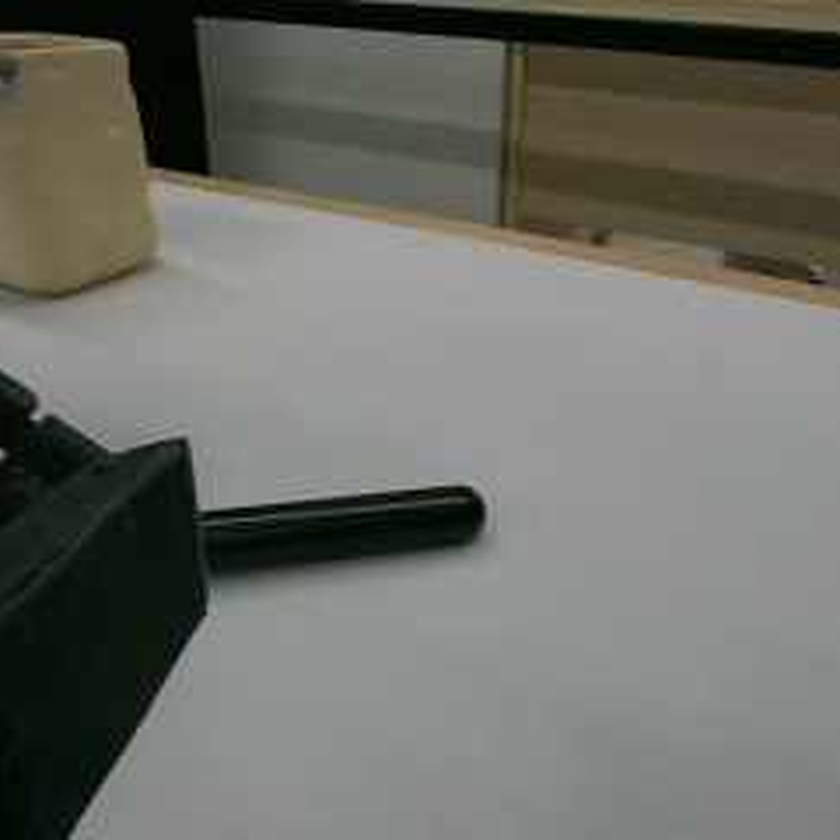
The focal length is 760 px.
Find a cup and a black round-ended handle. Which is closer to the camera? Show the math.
Cup: at (36, 166), depth ≈ 33.6 cm
Black round-ended handle: at (379, 523), depth ≈ 21.6 cm
Compare the depths: 21.6 < 33.6
Answer: black round-ended handle
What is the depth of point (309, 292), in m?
0.391
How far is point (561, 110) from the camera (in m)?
1.463
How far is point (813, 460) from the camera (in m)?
0.275
